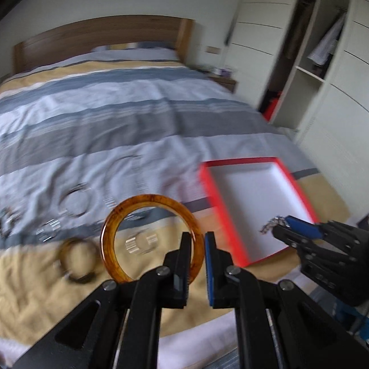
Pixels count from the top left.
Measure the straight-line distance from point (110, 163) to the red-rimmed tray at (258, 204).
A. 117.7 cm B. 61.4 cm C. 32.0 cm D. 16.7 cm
C

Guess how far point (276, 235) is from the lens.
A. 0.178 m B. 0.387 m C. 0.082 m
A

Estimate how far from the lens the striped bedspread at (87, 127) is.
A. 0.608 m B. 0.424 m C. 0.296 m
B

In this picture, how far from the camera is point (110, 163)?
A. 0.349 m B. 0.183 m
A

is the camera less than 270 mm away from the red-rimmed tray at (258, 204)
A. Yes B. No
B

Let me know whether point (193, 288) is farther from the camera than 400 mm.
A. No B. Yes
A

